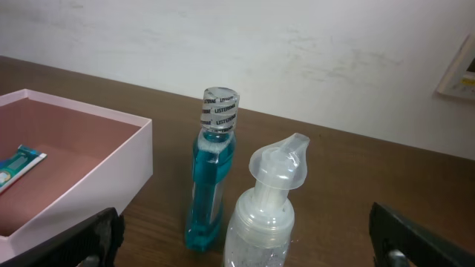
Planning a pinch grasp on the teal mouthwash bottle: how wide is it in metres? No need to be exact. 0.03 m
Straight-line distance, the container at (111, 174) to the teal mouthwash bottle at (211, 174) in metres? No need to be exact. 0.12 m
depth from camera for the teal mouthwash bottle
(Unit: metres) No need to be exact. 0.21 m
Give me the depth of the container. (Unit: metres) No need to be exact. 0.25 m
